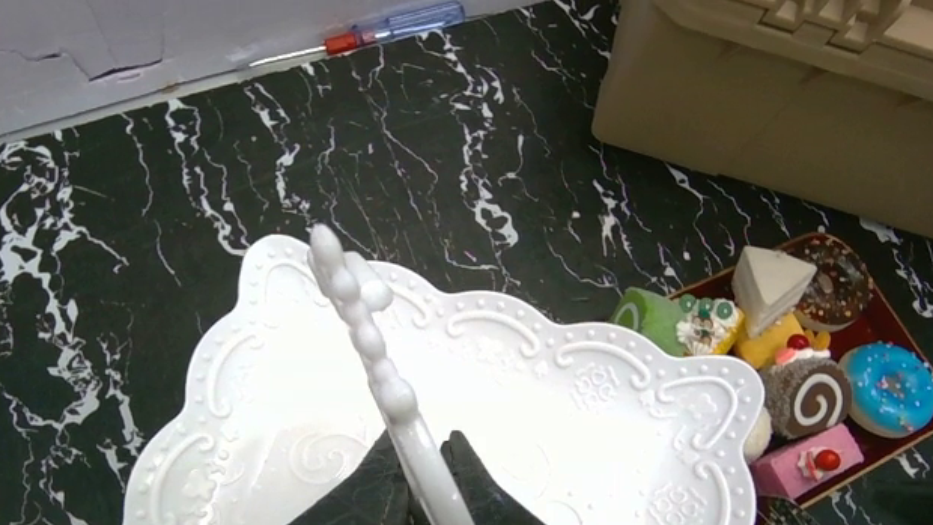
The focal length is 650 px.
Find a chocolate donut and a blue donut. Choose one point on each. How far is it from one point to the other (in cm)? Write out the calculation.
Chocolate donut: pixel (828, 309), depth ~ 46.0 cm
Blue donut: pixel (890, 376), depth ~ 45.2 cm
Offset in the image plane ~ 6.2 cm
Depth offset = 46.0 - 45.2 = 0.8 cm
Straight-line distance = sqrt(offset in the image plane**2 + depth offset**2) = sqrt(6.2**2 + 0.8**2) = 6.3 cm
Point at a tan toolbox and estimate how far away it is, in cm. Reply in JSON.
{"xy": [890, 104], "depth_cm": 39.6}
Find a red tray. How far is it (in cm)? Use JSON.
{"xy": [878, 327], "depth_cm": 48.7}
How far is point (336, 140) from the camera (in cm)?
49.1
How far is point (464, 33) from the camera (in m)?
0.536
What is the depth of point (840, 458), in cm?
41.0
